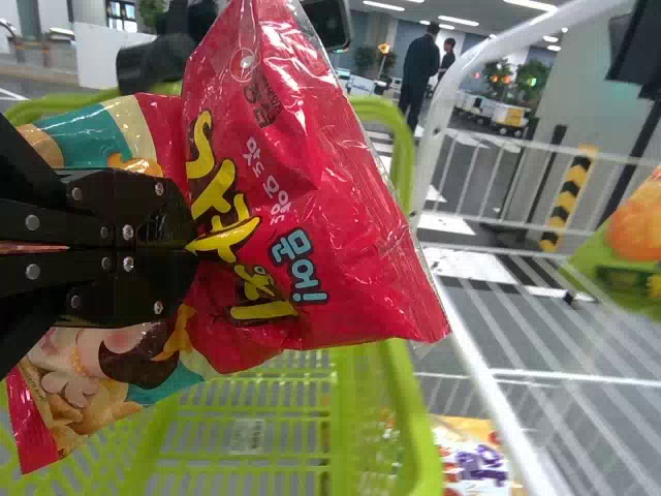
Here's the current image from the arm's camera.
Work out how far the red Jagalchi snack bag at pixel (310, 186) is from the camera's viewpoint. Answer in centimetres. Round it. Say it as you would aloud. It may not be in the frame, in which case answer absent.

Twelve centimetres

